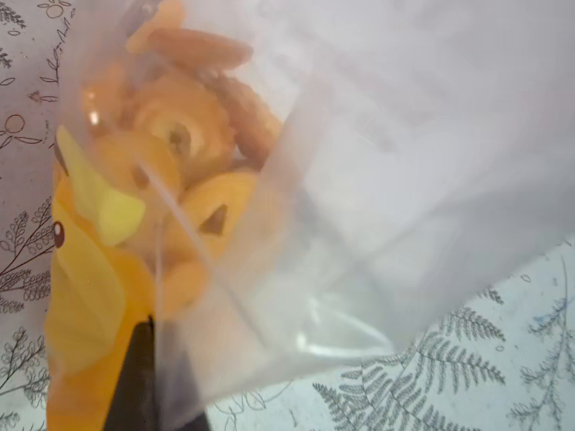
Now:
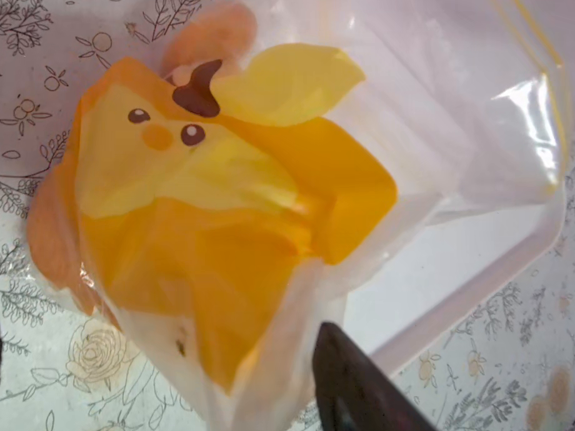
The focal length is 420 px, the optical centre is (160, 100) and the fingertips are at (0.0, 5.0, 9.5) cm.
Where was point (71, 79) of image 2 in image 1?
[1, 171]
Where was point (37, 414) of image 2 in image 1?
out of view
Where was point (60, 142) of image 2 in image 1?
[16, 229]
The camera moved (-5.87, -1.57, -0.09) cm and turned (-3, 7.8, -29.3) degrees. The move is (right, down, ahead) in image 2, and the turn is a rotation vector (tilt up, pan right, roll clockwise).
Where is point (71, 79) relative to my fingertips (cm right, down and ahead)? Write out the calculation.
Same point in image 1: (1, 171)
Lens distortion: small
With the camera's turn undone = (1, 171) rotated by (3, -7.8, 29.3) degrees = (-76, 46)
Shift in x = -76 - 71 = -147 px
Pixels from centre = -76 - 160 = -236 px
Depth = (focal length * move right - pixels from centre * move ahead) / shift = (420 * (-5.87) - (-236) * (-0.09)) / (-147) = (-2465.4 - 21.24) / (-147) = -2486.64 / (-147) = 16.9 cm
Right of the camera = (x - centre x) * depth / focal length = (71 - 160) * 16.9 / 420 = -3.6 cm
Down from the camera = (y - centre y) * depth / focal length = (79 - 100) * 16.9 / 420 = -0.8 cm
Offset = (right, down, depth) - fingertips = (-3.6, -0.8, 16.9) - (0.0, 5.0, 9.5) = (-3.6, -5.8, 7.4) cm
Would closing now pinch that exact spot? no
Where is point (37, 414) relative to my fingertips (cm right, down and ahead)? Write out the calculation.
Same point in image 1: out of view, so can't triangulate
Estimated depth ~ 16.6 cm
Right of the camera ~ -4.8 cm
Down from the camera ~ 11.6 cm
Offset = (right, down, depth) - fingertips = (-4.8, 11.6, 16.6) - (0.0, 5.0, 9.5) = (-4.8, 6.6, 7.1) cm
Would closing now pinch that exact spot? no
